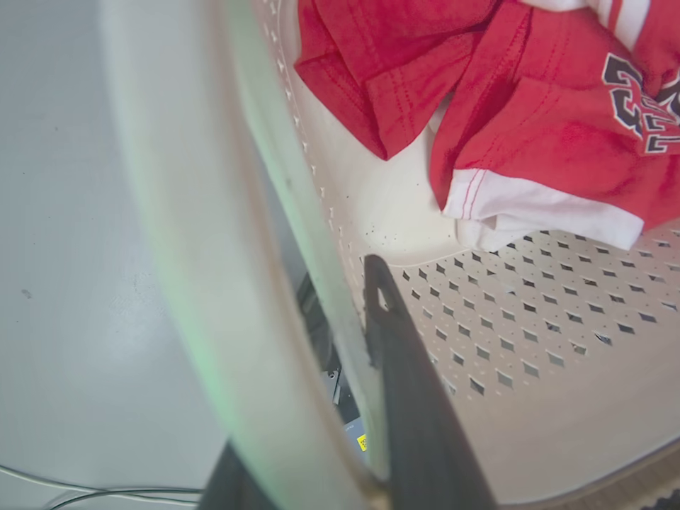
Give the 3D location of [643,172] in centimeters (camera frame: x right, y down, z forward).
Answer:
(17.3, -4.7, 18.2)

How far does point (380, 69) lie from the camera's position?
7.79 inches

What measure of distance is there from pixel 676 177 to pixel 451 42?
0.484 feet

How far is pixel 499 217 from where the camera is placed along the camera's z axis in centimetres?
21.9

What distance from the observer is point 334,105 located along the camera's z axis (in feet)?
0.686

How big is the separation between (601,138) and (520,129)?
0.158 feet

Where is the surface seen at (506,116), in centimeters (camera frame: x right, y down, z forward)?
(9.2, -7.7, 18.3)

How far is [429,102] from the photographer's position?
19.9cm

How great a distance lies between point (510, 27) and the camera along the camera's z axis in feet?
0.573

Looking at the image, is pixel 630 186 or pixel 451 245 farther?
pixel 451 245

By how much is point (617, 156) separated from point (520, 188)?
0.055m

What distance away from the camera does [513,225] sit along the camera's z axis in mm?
219

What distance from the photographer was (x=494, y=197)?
0.692 ft

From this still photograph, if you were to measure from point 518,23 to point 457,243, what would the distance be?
0.139 meters

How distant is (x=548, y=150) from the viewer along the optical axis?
19.4 cm

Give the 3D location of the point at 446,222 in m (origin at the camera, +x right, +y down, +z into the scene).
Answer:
(0.077, -0.023, 0.245)

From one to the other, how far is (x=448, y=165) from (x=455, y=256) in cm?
6.8

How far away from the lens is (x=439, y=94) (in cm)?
19.8

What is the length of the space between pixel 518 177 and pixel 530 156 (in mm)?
13
